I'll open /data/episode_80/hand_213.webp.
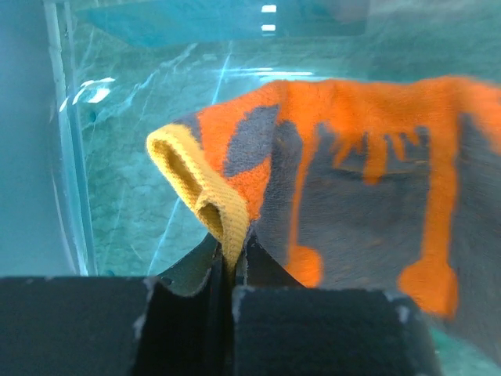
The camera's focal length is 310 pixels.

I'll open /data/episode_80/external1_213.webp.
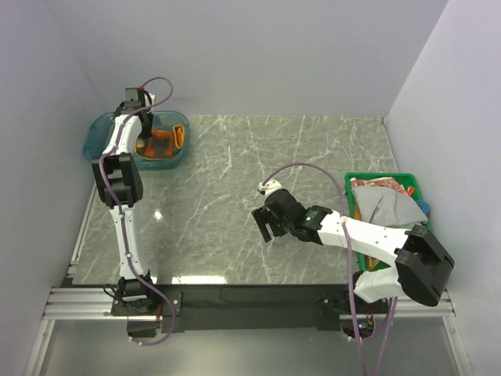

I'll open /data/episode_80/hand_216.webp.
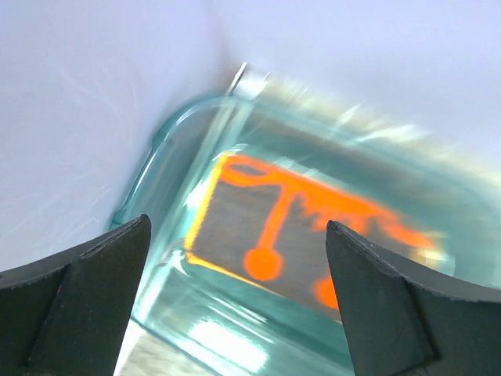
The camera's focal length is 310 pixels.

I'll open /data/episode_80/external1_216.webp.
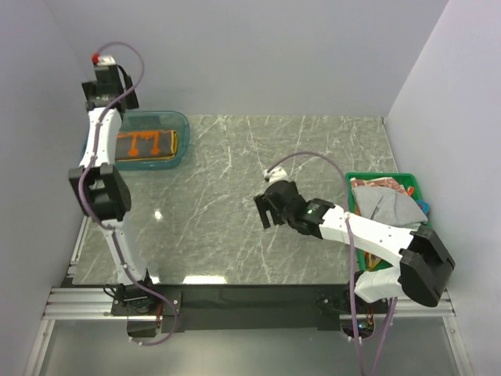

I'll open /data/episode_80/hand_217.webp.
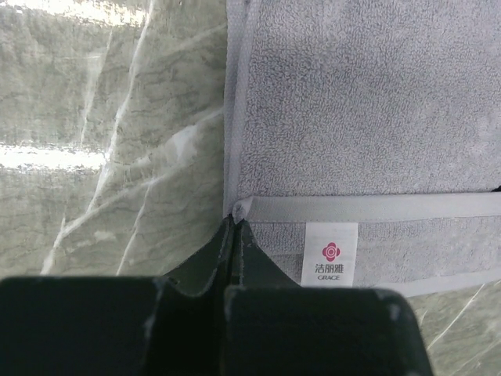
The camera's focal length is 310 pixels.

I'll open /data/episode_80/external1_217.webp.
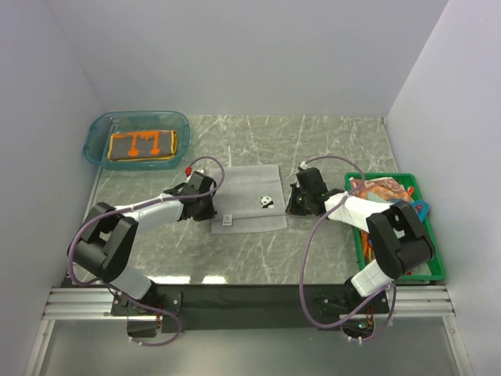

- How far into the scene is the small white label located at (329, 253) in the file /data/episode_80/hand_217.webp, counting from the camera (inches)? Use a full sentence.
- The estimated depth of the small white label located at (329, 253) in the file /data/episode_80/hand_217.webp from the camera is 6.9 in.
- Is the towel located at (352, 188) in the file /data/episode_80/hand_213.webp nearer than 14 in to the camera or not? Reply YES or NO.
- YES
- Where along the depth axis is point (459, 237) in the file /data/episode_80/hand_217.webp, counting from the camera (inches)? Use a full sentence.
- Point (459, 237) in the file /data/episode_80/hand_217.webp is at a depth of 8.0 in.
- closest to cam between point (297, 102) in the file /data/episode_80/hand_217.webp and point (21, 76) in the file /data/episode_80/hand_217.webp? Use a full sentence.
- Measured from the camera, the closer of point (297, 102) in the file /data/episode_80/hand_217.webp and point (21, 76) in the file /data/episode_80/hand_217.webp is point (21, 76) in the file /data/episode_80/hand_217.webp.
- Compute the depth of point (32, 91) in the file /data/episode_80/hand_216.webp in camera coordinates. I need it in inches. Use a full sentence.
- Along the camera's viewing axis, point (32, 91) in the file /data/episode_80/hand_216.webp is 7.0 in out.
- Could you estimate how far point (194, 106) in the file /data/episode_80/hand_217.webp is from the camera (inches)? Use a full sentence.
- The z-distance from the camera to point (194, 106) in the file /data/episode_80/hand_217.webp is 5.1 in.
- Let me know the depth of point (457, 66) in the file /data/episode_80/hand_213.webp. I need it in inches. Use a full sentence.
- The camera sees point (457, 66) in the file /data/episode_80/hand_213.webp at a depth of 6.2 in.
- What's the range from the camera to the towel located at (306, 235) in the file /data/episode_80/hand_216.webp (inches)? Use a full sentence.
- The towel located at (306, 235) in the file /data/episode_80/hand_216.webp has a depth from the camera of 13.3 in.
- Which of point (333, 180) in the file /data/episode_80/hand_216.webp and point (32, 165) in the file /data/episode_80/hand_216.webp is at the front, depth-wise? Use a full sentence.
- Between point (333, 180) in the file /data/episode_80/hand_216.webp and point (32, 165) in the file /data/episode_80/hand_216.webp, the lens is nearest to point (32, 165) in the file /data/episode_80/hand_216.webp.
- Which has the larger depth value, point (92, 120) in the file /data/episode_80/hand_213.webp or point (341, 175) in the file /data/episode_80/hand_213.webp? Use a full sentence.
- In terms of distance to the camera, between point (92, 120) in the file /data/episode_80/hand_213.webp and point (341, 175) in the file /data/episode_80/hand_213.webp the larger belongs to point (92, 120) in the file /data/episode_80/hand_213.webp.
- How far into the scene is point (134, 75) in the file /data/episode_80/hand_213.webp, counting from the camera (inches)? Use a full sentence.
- Point (134, 75) in the file /data/episode_80/hand_213.webp has a depth from the camera of 8.0 in.
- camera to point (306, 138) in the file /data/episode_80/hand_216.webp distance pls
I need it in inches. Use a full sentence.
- From the lens, point (306, 138) in the file /data/episode_80/hand_216.webp is about 14.6 in away.
